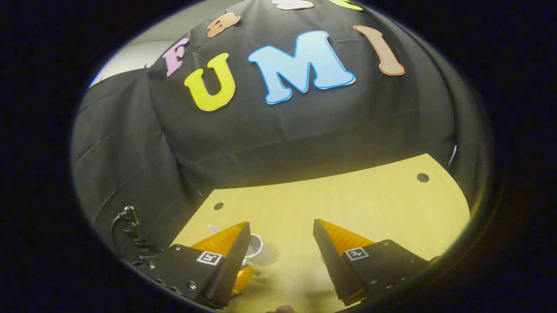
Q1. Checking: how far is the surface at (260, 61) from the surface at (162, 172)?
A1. about 0.924m

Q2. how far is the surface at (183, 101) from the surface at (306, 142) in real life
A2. about 0.734m

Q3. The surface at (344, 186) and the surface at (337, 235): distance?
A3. about 0.404m

